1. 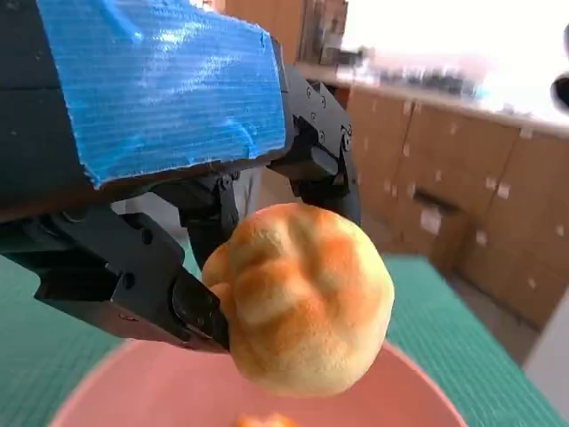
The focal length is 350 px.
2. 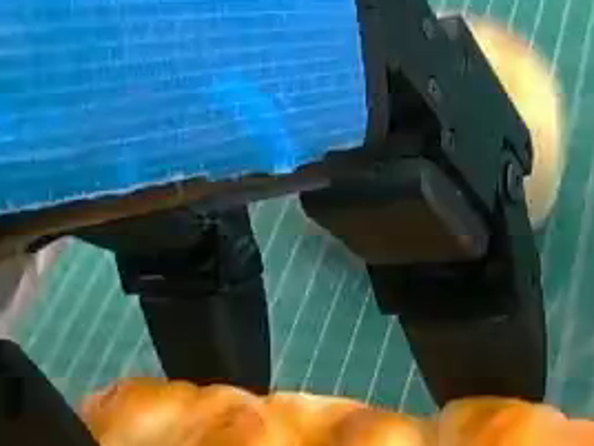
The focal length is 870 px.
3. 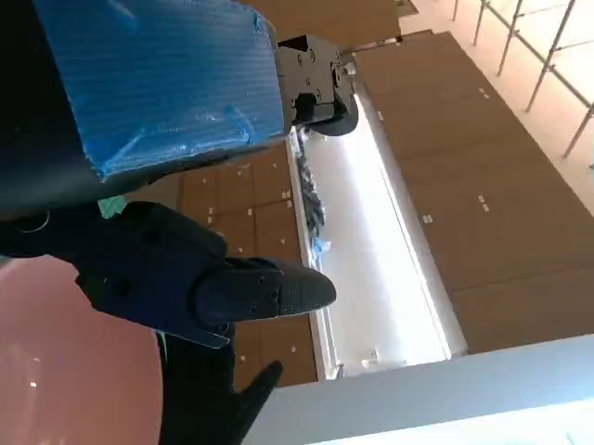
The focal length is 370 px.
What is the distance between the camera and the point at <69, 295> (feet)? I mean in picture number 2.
Approx. 0.9 feet.
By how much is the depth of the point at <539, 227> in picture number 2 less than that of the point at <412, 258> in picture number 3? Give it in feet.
6.1 feet.
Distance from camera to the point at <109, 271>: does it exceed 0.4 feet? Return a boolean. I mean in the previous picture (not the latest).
True
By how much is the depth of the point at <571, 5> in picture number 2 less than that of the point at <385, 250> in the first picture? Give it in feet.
5.8 feet.
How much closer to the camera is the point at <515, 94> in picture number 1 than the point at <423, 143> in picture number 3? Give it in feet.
1.7 feet.
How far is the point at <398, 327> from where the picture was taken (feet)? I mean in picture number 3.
Approx. 6.8 feet.
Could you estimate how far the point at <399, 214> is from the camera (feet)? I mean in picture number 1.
Approx. 6.4 feet.
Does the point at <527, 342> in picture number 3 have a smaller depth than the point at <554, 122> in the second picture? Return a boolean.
False
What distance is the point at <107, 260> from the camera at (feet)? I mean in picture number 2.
Approx. 1.0 feet.
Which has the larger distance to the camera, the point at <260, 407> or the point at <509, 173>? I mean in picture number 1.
The point at <509, 173>.
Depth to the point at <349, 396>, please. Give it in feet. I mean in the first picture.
Approx. 0.8 feet.
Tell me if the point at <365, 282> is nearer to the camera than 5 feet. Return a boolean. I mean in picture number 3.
False
